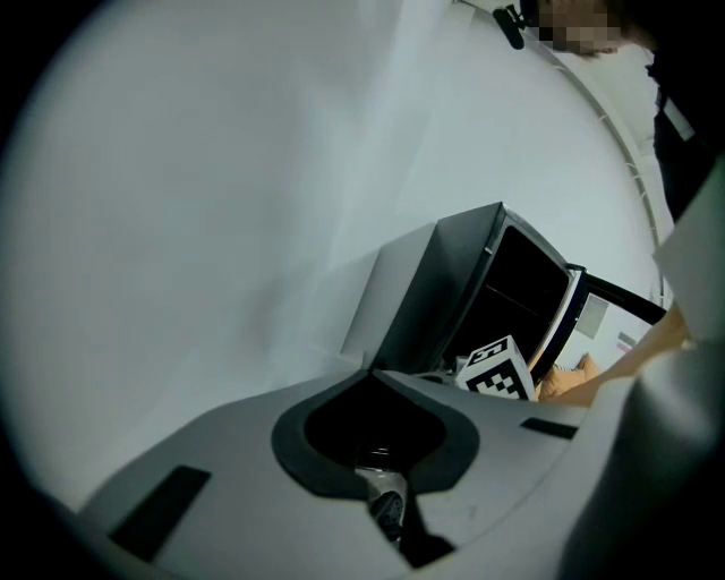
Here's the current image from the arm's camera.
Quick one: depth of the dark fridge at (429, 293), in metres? Estimated at 0.492 metres.
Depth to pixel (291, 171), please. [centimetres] Somewhere near 19.1 centimetres.
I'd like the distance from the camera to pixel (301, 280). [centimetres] Pixel (301, 280) sits about 39.8 centimetres away.
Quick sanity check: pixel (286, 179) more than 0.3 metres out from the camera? No.
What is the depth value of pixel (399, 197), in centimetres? The depth is 55.7 centimetres.
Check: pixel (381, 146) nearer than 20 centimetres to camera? No.
